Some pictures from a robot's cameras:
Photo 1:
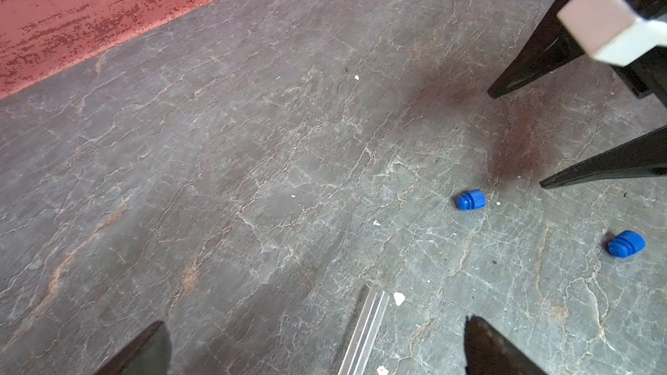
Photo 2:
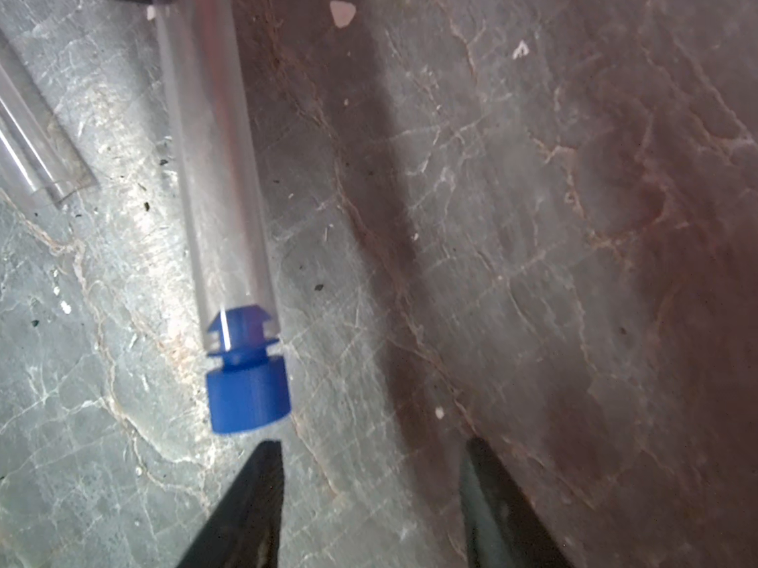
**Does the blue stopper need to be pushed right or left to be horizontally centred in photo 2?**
right

